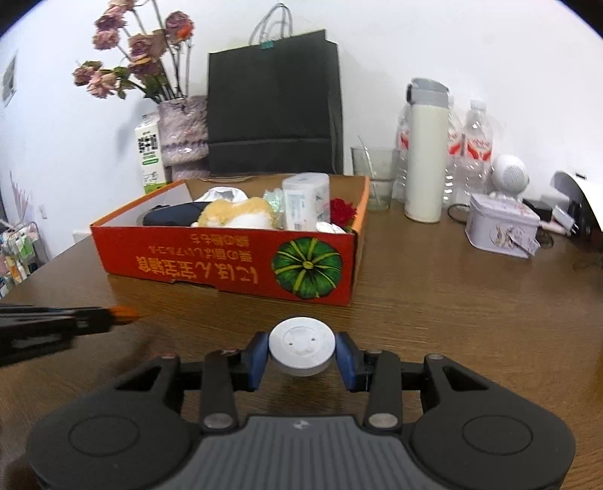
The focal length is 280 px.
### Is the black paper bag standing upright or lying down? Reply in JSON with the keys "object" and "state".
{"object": "black paper bag", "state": "upright"}

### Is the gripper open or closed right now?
The gripper is closed on a round white object held between its blue pads.

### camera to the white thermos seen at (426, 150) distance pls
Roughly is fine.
It's roughly 36 cm from the lens.

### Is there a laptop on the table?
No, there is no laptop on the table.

